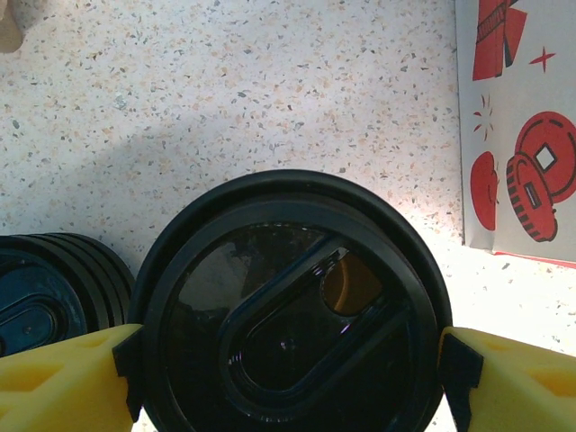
Tell me how far into the scene pixel (474, 104) sits, measured from the camera. Measure in centimetres. Reply in plain English.
Around 18.7 cm.

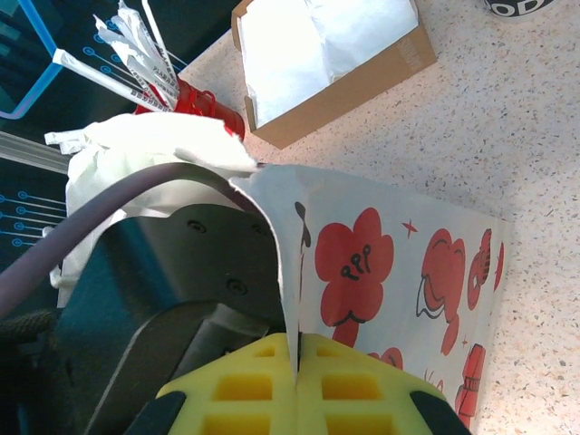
Tell me how far into the scene pixel (178, 400) sits, measured from the camera. Measure in centimetres. Reply in plain English.
Around 6.0 cm.

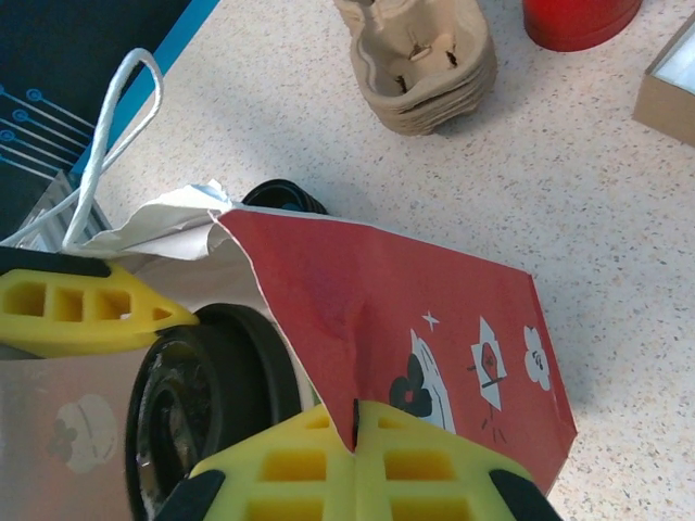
Tell me how far into the scene pixel (84, 345) sits, measured from the camera. Measure in centimetres. Reply in plain English.
Around 13.1 cm.

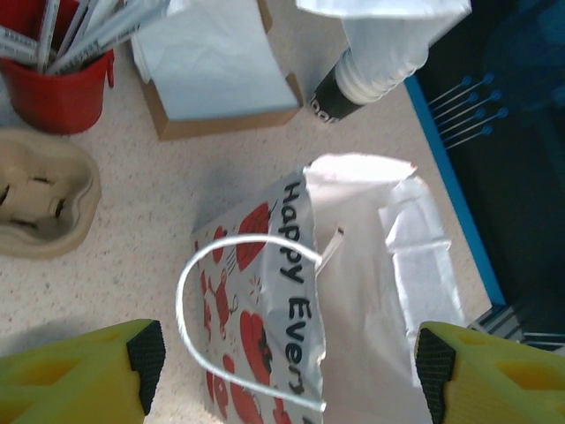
Tell me how far into the scene the paper bag at (354, 291) sits, measured from the camera. Measure in centimetres. Reply in plain English.
Around 34.7 cm.

